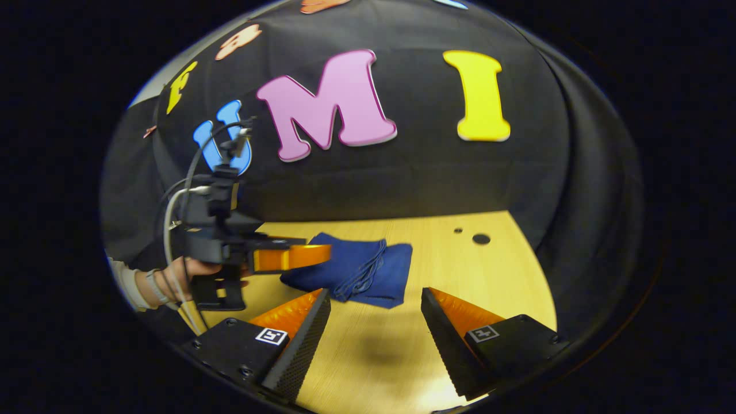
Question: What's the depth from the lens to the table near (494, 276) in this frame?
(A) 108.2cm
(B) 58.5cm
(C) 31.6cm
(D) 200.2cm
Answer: (C)

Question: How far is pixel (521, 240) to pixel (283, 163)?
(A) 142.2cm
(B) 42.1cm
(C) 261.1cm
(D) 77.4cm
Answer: (D)

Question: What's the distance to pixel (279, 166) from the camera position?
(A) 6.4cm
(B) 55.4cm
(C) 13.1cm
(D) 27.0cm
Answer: (B)

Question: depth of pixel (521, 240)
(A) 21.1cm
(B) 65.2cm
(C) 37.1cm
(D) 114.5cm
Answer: (C)

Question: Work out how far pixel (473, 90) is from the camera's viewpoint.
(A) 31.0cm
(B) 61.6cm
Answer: (A)

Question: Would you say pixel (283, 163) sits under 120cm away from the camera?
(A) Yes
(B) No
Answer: (A)

